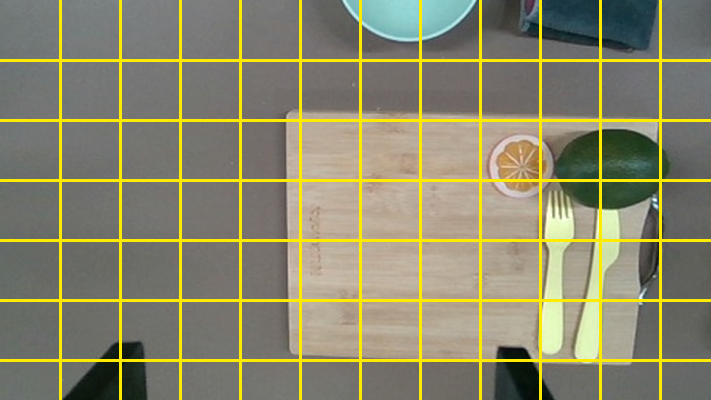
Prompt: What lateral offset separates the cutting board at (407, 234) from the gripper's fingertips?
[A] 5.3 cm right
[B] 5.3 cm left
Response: A

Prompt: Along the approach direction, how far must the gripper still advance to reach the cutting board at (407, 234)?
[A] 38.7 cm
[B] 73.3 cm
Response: A

